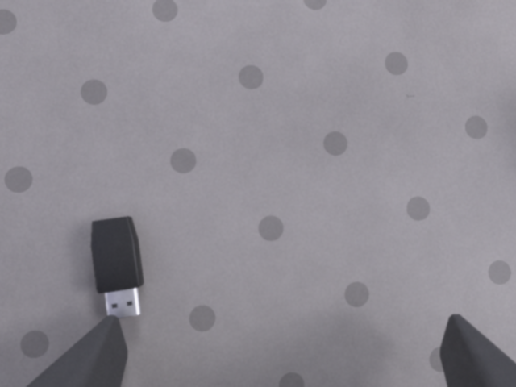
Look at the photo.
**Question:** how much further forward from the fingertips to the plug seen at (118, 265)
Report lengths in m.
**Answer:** 0.010

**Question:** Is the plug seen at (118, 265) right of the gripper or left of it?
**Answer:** left

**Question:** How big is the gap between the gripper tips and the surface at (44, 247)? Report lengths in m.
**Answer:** 0.065

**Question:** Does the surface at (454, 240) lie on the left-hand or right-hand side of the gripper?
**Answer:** right

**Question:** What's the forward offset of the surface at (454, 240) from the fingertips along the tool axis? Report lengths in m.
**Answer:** 0.027

